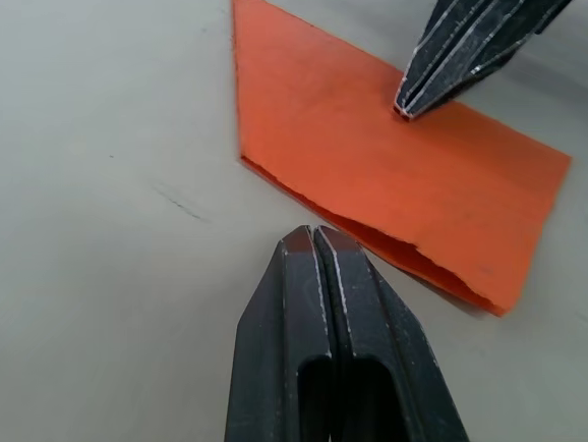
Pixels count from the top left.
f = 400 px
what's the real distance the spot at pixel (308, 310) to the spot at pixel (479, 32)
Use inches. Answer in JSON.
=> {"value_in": 3.9}
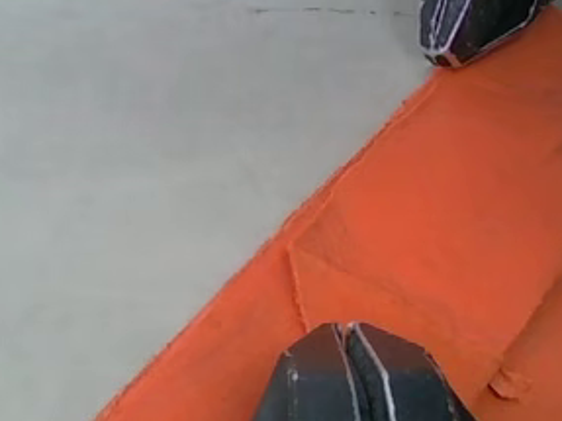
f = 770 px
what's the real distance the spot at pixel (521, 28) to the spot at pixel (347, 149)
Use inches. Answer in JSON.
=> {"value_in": 1.7}
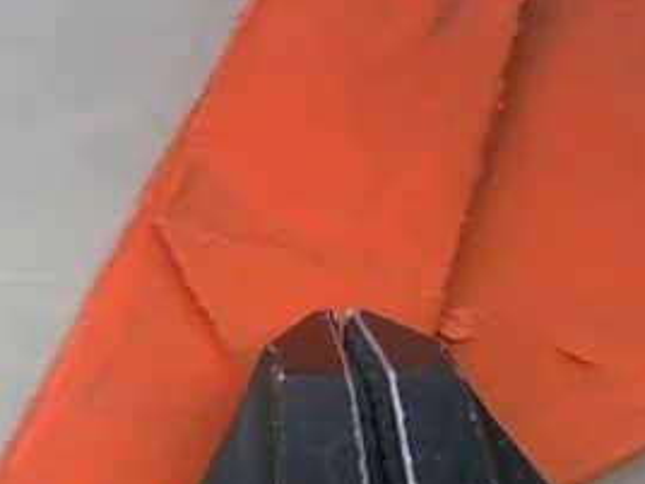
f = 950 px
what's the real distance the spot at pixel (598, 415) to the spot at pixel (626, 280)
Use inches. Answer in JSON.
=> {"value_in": 0.7}
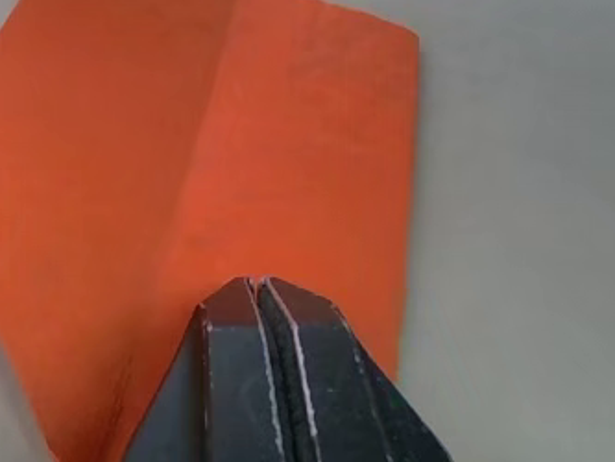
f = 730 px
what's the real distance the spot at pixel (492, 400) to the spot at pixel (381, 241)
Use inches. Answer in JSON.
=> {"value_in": 1.1}
